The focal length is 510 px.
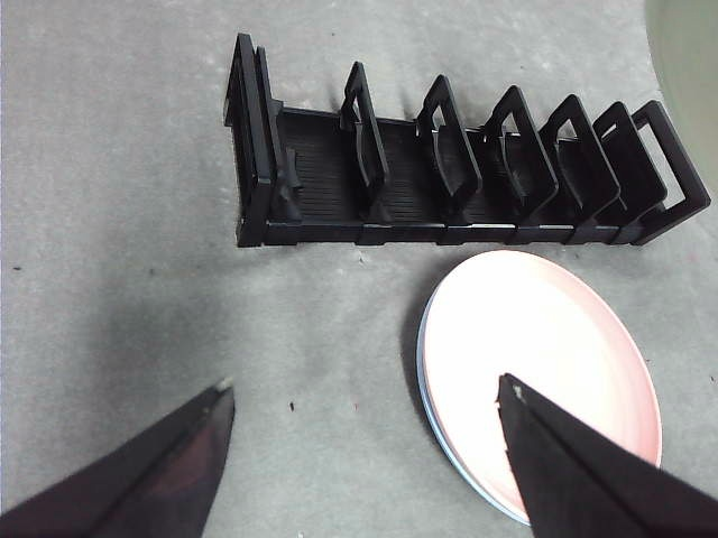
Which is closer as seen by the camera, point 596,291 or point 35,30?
point 35,30

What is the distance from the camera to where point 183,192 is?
0.359 m

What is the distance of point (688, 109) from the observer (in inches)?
12.76

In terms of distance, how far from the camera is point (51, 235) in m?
0.315

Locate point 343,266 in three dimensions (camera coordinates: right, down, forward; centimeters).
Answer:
(-1.8, -0.3, 38.0)

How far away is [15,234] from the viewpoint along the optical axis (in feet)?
1.009

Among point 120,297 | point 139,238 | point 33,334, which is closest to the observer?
point 33,334

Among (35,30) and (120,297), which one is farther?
(35,30)

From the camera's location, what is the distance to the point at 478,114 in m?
0.514

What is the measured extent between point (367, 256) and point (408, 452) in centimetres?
14.5

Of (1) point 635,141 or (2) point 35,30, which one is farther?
(1) point 635,141

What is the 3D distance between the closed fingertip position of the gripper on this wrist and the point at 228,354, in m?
0.218

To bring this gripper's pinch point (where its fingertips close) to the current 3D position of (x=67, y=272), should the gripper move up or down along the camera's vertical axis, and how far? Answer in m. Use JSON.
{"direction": "up", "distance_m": 0.028}

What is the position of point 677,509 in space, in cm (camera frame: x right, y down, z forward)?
(4.2, 3.3, 7.0)

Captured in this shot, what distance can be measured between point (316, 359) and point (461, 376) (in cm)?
10.9

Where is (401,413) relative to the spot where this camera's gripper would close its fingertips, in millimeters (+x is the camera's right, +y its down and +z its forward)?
(22, 68, 222)

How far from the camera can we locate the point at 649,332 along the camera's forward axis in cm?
46.4

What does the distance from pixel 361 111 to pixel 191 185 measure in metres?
0.132

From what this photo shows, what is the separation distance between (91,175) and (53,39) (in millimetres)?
123

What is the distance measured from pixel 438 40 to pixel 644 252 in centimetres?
30.5

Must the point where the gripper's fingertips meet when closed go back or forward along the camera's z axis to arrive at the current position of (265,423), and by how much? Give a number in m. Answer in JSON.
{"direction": "forward", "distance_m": 0.188}

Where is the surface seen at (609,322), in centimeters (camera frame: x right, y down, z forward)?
(19.9, 4.3, 42.0)

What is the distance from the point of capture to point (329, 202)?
1.280 feet

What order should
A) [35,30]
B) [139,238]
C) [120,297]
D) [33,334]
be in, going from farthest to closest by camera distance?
[35,30]
[139,238]
[120,297]
[33,334]

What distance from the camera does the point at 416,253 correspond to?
0.410 meters

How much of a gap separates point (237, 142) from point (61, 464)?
236mm

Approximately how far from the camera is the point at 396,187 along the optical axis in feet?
1.369
